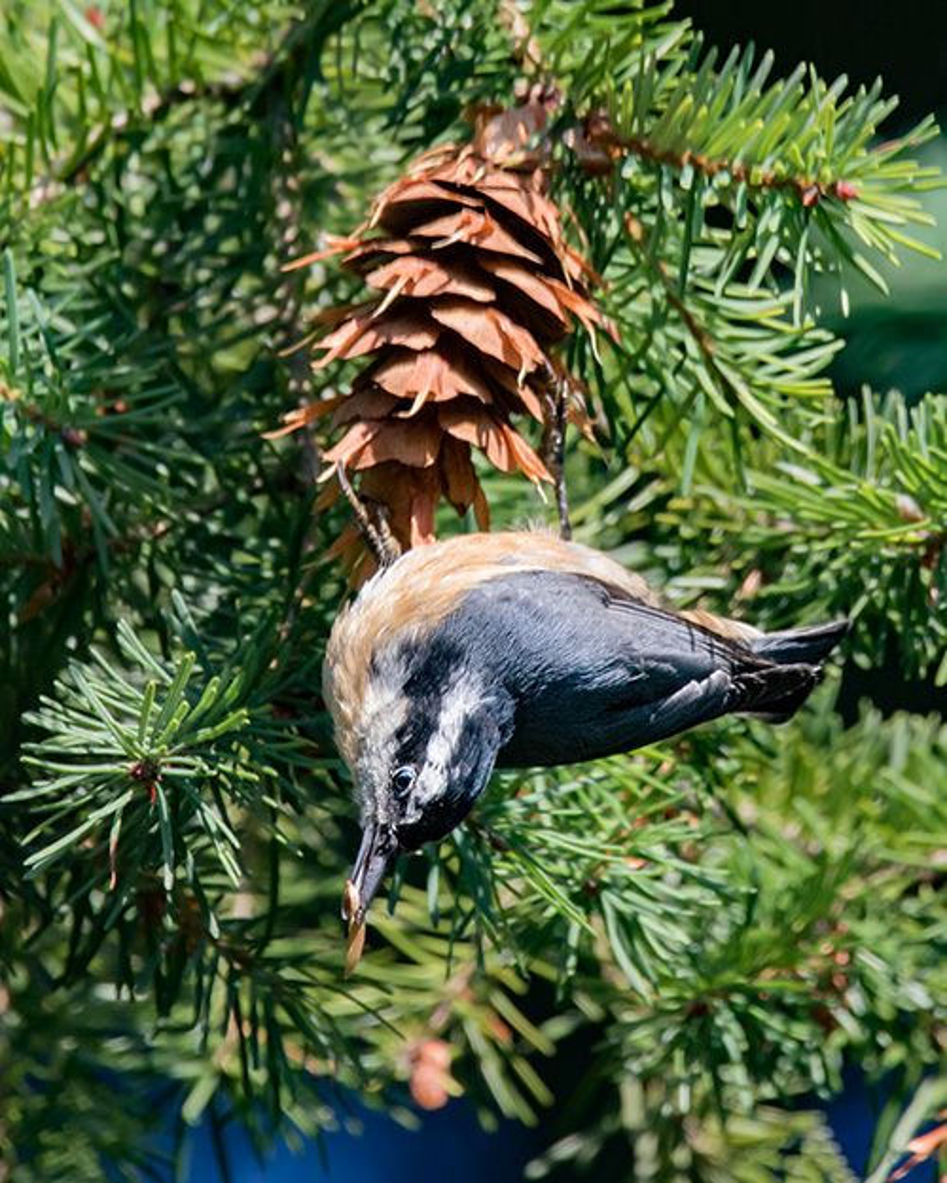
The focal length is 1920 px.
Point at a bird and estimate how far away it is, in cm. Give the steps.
Pixel: (527, 678)
Endpoints: (334, 720), (849, 621)
Size in pixels = sqrt((849 - 334)^2 + (720 - 621)^2) = 524 px
True size ≈ 7.1 cm
Depth = focal length * true size / size in pixels = 1920 * 7.1 / 524 = 26.0 cm
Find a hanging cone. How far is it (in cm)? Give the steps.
Pixel: (453, 330)
Endpoints: (362, 572), (514, 110)
Size in pixels = sqrt((514 - 362)^2 + (572 - 110)^2) = 486 px
True size ≈ 6.4 cm
Depth = focal length * true size / size in pixels = 1920 * 6.4 / 486 = 25.3 cm
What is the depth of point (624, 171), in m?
0.258
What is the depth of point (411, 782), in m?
0.240
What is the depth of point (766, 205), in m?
0.251
